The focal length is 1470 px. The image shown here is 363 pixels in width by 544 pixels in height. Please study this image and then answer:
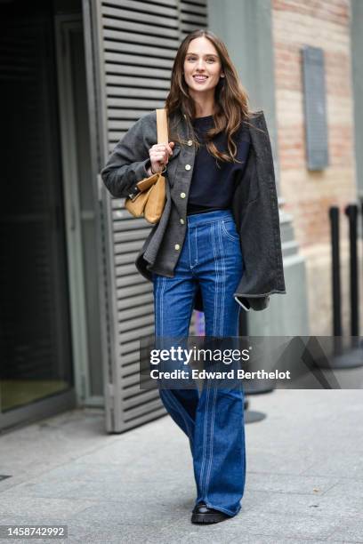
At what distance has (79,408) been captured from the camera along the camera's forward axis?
31.5 feet

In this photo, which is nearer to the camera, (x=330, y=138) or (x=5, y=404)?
(x=5, y=404)

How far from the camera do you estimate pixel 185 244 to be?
5.95 m

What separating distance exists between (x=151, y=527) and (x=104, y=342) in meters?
2.54

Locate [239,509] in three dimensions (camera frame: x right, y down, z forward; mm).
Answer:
(245, 1002, 6178)

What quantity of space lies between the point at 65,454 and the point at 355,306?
3781mm

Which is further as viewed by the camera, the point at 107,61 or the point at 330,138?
the point at 330,138

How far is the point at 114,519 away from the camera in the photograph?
615 cm

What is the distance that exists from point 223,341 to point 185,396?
29 cm

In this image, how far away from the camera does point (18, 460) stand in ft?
25.6

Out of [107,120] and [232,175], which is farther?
[107,120]

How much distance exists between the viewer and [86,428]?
28.9 ft

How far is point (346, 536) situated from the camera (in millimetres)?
5638

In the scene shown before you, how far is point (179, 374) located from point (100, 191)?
257cm

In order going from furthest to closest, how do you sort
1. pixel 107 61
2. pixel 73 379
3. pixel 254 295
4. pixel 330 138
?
pixel 330 138 > pixel 73 379 > pixel 107 61 > pixel 254 295

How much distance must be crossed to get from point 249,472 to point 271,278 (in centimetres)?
154

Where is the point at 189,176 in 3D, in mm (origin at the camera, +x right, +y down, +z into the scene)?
(34, -384, 5884)

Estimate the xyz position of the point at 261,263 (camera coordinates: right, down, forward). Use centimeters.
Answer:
(32, -3, 587)

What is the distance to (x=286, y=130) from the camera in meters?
11.2

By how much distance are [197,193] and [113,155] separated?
1.43ft

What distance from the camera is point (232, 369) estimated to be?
5.98 metres

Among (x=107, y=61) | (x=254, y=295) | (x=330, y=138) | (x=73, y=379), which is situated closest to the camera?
(x=254, y=295)

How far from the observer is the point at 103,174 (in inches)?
241
